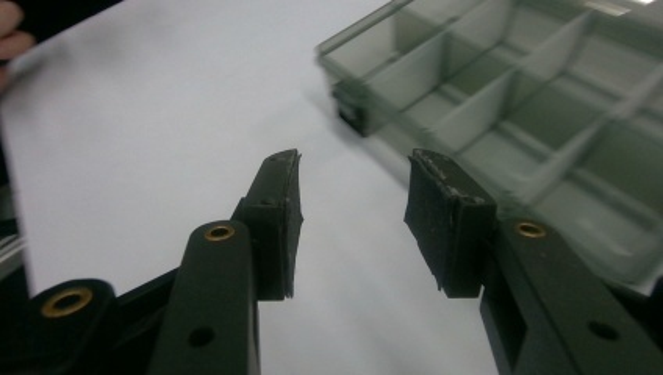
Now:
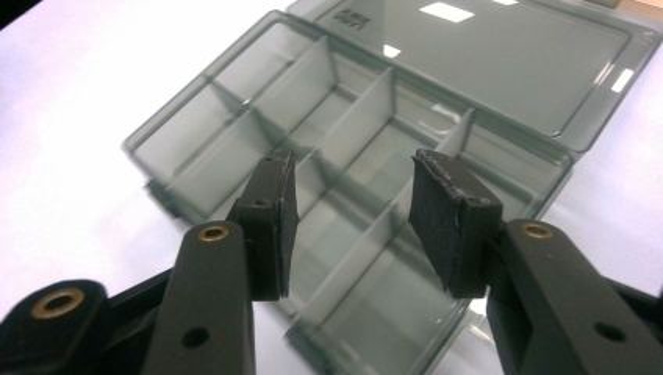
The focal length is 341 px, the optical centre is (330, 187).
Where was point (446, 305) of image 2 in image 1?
[637, 236]
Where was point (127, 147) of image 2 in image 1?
[320, 51]
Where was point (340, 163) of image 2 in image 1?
[518, 97]
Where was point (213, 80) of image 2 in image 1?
[403, 7]
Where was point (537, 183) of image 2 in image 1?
out of view
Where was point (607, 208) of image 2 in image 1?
out of view
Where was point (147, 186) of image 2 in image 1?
[336, 85]
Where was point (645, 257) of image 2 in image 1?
out of view
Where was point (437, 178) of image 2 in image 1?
on the gripper
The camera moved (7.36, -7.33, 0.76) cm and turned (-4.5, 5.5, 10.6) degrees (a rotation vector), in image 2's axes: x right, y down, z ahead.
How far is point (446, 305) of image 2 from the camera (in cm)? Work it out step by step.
Same point in image 1: (637, 236)
Lens distortion: small
Without the rotation = (637, 236) rotated by (4.5, -5.5, -10.6) degrees = (583, 157)
Shift in y = 157 - 305 = -148 px
Pixels from centre = 157 - 187 = -30 px
Depth = (focal length * move down - pixels from centre * move ahead) / shift = (341 * (-7.33) - (-30) * 0.76) / (-148) = (-2499.53 - (-22.8)) / (-148) = -2476.73 / (-148) = 16.7 cm
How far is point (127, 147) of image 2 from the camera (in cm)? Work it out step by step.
Same point in image 1: (320, 51)
Lens distortion: small
Without the rotation = (320, 51) rotated by (4.5, -5.5, -10.6) degrees = (258, 25)
Shift in x = 258 - 127 = 131 px
Pixels from centre = 258 - 330 = -72 px
Depth = (focal length * move right - pixels from centre * move ahead) / shift = (341 * 7.36 - (-72) * 0.76) / 131 = (2509.76 - (-54.72)) / 131 = 2564.48 / 131 = 19.6 cm
